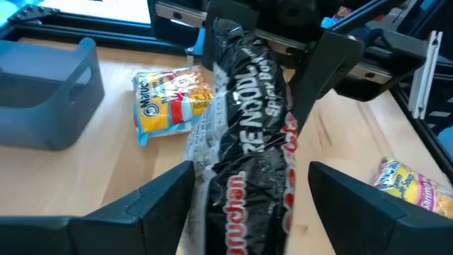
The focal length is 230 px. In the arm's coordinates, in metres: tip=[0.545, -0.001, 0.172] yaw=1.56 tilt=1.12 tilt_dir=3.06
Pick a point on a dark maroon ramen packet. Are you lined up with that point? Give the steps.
Dark maroon ramen packet: pixel (241, 147)
Going straight down, the gripper lands at: (249, 170)
Error right in the picture ≈ -0.009 m
Error up in the picture ≈ -0.005 m, ignoring height (the point only appears above the landing spot because of the viewpoint)
Picture right, in the arm's axes = (cos(yaw), sin(yaw)) = (cos(1.56), sin(1.56)) = (0.011, 1.000)
Picture up, in the arm's axes = (-sin(yaw), cos(yaw)) = (-1.000, 0.011)
Move = error right × picture right + error up × picture up = -0.009 × (0.011, 1.000) + (-0.005) × (-1.000, 0.011) = (0.005, -0.009) m
New position = tip + move = (0.545, -0.001) + (0.005, -0.009) = (0.550, -0.010) m
Distance to move = √(0.005² + (-0.009)²) = 0.010 m
Lined up (within 0.02 m)? 0.010 < 0.02, so yes
